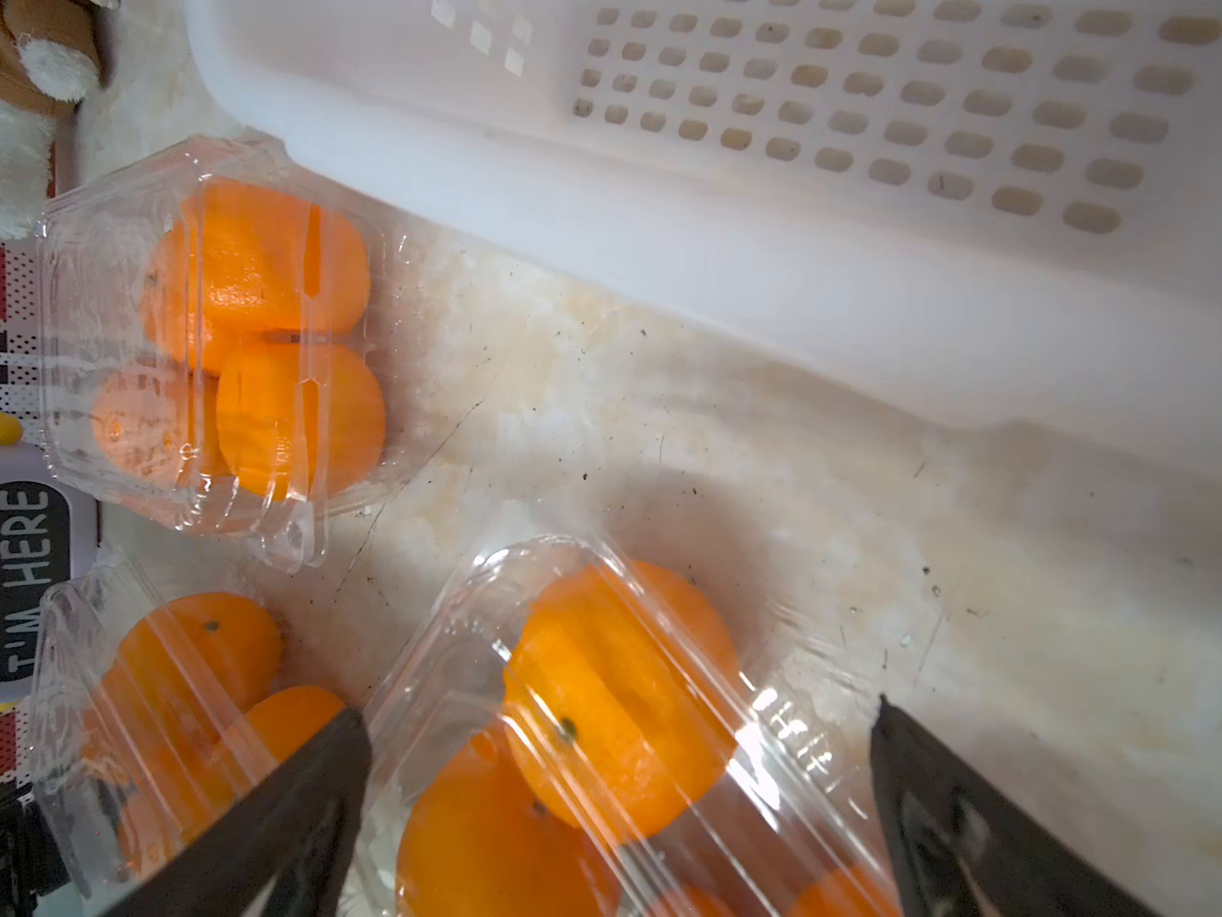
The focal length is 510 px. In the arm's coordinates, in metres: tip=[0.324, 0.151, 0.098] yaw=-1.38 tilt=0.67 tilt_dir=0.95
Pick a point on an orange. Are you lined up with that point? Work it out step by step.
Orange: at (599, 685)
Spot straight below the gripper: (741, 611)
Gap right in the picture ≈ -0.025 m
Gap up in the picture ≈ -0.010 m
Picture right, in the arm's axes = (cos(yaw), sin(yaw)) = (cos(-1.38), sin(-1.38)) = (0.190, -0.982)
Picture up, in the arm's axes = (-sin(yaw), cos(yaw)) = (0.982, 0.190)
Move = gap right × picture right + gap up × picture up = -0.025 × (0.190, -0.982) + (-0.010) × (0.982, 0.190) = (-0.015, 0.023) m
Target = tip + move = (0.324, 0.151) + (-0.015, 0.023) = (0.309, 0.174) m
Length of the move = √((-0.015)² + 0.023²) = 0.027 m
Lined up (within 0.02 m)? 0.027 ≥ 0.02, so no
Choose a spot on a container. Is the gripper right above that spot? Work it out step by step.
Container: at (232, 412)
Spot straight below the gripper: (741, 611)
Gap right in the picture ≈ -0.211 m
Gap up in the picture ≈ 0.065 m
Picture right, in the arm's axes = (cos(yaw), sin(yaw)) = (cos(-1.38), sin(-1.38)) = (0.190, -0.982)
Picture up, in the arm's axes = (-sin(yaw), cos(yaw)) = (0.982, 0.190)
Move = gap right × picture right + gap up × picture up = -0.211 × (0.190, -0.982) + 0.065 × (0.982, 0.190) = (0.024, 0.220) m
Target = tip + move = (0.324, 0.151) + (0.024, 0.220) = (0.348, 0.371) m
Length of the move = √(0.024² + 0.220²) = 0.221 m
Lined up (within 0.02 m)? 0.221 ≥ 0.02, so no
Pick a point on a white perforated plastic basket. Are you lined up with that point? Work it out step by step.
White perforated plastic basket: at (1006, 208)
Spot straight below the gripper: (741, 611)
Gap right in the picture ≈ 0.073 m
Gap up in the picture ≈ 0.112 m
Picture right, in the arm's axes = (cos(yaw), sin(yaw)) = (cos(-1.38), sin(-1.38)) = (0.190, -0.982)
Picture up, in the arm's axes = (-sin(yaw), cos(yaw)) = (0.982, 0.190)
Move = gap right × picture right + gap up × picture up = 0.073 × (0.190, -0.982) + 0.112 × (0.982, 0.190) = (0.124, -0.050) m
Target = tip + move = (0.324, 0.151) + (0.124, -0.050) = (0.448, 0.101) m
Length of the move = √(0.124² + (-0.050)²) = 0.134 m
Lined up (within 0.02 m)? 0.134 ≥ 0.02, so no
